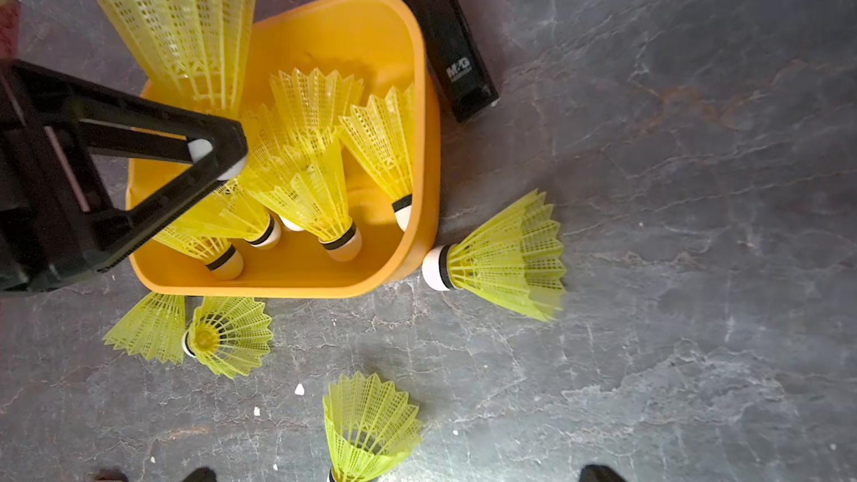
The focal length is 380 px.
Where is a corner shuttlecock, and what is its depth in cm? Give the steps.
Position in the image: (501, 256)
Edges: (479, 227), (532, 318)
Size in the image = √((532 - 479)² + (318 - 227)²) = 105 px
True size ≈ 5.2 cm
Depth = focal length × true size / size in the image = 380 × 5.2 / 105 = 18.8 cm
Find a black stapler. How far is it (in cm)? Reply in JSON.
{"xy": [448, 46], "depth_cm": 21.8}
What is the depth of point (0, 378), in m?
0.499
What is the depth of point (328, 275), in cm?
28.0
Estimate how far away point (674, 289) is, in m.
0.199
